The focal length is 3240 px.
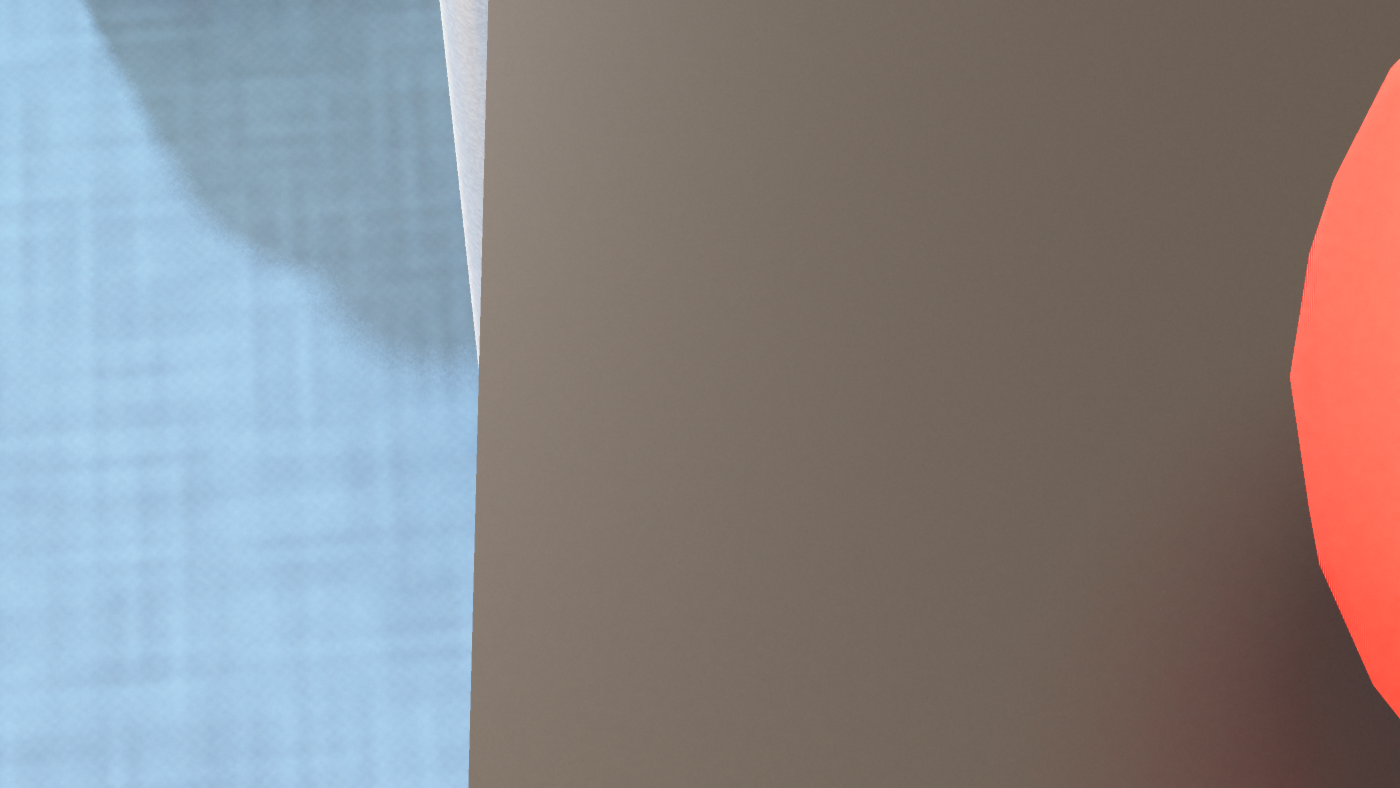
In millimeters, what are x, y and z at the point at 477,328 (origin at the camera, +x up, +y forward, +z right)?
(6, 283, -19)

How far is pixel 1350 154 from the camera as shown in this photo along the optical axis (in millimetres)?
170

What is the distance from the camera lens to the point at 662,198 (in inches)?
8.17

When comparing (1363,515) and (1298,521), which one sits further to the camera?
(1298,521)

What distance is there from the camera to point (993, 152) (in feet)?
0.687

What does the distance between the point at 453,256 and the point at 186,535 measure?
0.054 meters

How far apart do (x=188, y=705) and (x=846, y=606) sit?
23.0 centimetres

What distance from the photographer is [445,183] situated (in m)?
0.448

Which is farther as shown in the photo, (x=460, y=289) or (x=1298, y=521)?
(x=460, y=289)

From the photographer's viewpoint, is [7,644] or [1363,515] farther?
[7,644]

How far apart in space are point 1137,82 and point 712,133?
2.8 cm

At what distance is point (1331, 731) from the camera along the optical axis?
0.624 feet

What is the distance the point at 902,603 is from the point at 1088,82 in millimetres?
40

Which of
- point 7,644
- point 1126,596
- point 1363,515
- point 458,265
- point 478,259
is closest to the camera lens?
point 1363,515

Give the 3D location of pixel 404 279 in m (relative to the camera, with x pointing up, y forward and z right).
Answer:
(0.016, 0.441, -0.040)

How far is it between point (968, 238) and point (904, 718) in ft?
0.110

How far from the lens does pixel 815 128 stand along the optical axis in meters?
0.210

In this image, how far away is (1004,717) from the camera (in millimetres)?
191

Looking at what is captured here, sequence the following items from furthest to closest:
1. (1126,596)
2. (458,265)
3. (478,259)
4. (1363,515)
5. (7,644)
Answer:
1. (458,265)
2. (7,644)
3. (478,259)
4. (1126,596)
5. (1363,515)

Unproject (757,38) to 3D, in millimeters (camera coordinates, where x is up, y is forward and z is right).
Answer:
(23, 214, 4)

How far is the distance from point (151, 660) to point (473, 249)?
6.27 inches

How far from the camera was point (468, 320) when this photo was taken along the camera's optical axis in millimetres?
438

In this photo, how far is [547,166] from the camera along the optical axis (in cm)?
20.9
